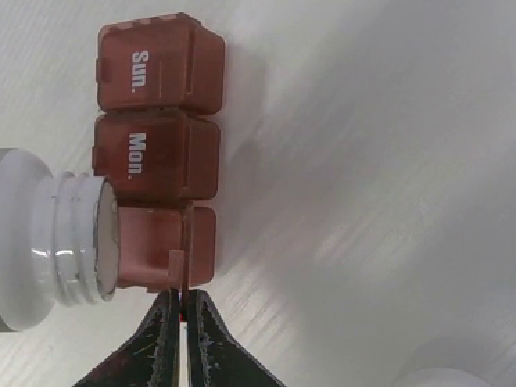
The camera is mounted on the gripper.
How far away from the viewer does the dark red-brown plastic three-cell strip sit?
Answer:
About 16.9 centimetres
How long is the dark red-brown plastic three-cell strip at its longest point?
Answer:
About 8.6 centimetres
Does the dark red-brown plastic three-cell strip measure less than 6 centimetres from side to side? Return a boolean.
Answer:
True
